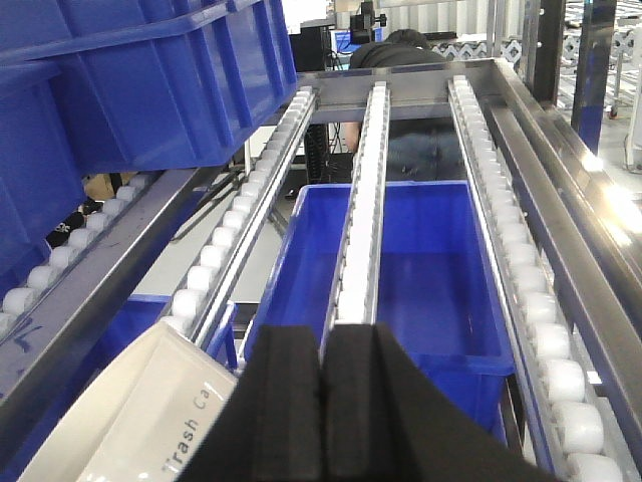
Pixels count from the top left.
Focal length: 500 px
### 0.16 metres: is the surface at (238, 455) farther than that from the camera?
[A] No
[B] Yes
A

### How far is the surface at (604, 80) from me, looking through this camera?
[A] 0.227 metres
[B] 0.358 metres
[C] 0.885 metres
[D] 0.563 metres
C

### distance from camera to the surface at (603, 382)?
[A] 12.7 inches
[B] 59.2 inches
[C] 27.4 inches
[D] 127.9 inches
A

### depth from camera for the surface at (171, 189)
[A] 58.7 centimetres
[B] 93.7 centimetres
A

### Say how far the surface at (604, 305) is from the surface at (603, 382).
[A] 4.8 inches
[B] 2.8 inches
B

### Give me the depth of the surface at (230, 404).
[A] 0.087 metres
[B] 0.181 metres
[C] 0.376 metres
A

